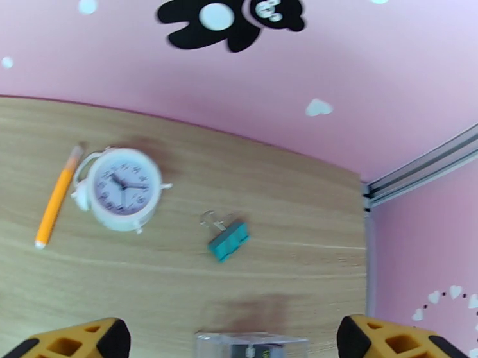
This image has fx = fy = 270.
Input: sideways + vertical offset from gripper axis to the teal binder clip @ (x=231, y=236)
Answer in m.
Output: Left 0.001 m, down 0.102 m.
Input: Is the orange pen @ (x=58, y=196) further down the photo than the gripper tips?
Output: No.
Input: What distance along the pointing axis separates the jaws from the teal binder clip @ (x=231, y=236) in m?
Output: 0.214 m.
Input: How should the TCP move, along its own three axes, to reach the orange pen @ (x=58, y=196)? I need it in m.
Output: Left 0.206 m, down 0.033 m, forward 0.186 m.
